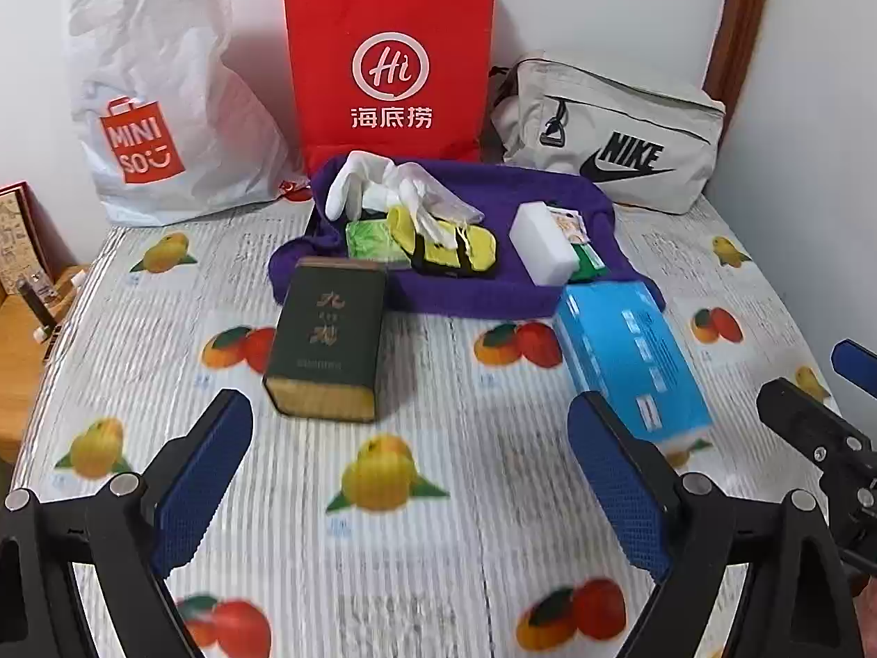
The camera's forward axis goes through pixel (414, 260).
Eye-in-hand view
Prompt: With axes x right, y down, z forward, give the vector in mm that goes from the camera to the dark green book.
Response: (-60, 59, 284)

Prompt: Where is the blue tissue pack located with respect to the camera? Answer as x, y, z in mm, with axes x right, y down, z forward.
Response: (165, 56, 305)

